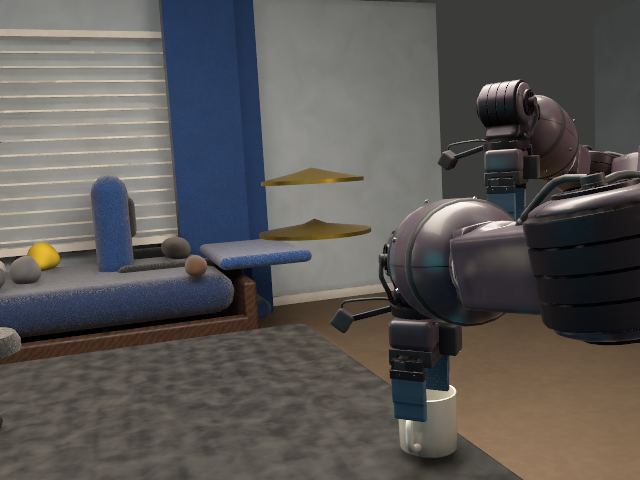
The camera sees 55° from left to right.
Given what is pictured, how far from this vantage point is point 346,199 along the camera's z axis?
18.799 ft

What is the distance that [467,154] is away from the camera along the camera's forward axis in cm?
99.8

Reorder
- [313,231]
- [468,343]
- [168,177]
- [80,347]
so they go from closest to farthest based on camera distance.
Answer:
[313,231] < [80,347] < [468,343] < [168,177]

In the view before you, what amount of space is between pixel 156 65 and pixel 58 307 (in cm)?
242.4

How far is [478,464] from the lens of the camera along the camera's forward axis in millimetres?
887

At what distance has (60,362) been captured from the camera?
4.996ft

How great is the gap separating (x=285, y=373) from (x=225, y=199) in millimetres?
3696

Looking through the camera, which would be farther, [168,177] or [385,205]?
[385,205]

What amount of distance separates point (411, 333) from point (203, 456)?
1.460ft

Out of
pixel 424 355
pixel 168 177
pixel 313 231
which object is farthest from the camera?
pixel 168 177

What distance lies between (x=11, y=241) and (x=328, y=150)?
2.74m

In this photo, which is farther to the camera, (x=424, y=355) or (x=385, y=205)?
(x=385, y=205)

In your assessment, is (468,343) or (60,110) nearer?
(468,343)

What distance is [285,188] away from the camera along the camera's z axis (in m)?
5.53

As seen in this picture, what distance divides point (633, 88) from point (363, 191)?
3172 millimetres

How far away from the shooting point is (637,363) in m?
3.48

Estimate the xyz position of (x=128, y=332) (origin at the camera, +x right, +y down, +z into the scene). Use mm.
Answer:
(-1103, 533, 3539)

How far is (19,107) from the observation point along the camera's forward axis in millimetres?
4776

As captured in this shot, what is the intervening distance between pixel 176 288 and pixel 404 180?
2.90m

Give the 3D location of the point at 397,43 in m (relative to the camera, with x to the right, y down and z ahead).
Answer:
(0.727, -1.843, 5.762)

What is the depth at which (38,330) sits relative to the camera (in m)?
3.49

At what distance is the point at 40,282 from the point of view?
12.693 ft

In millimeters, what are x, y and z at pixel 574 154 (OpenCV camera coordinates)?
(430, -145, 1039)
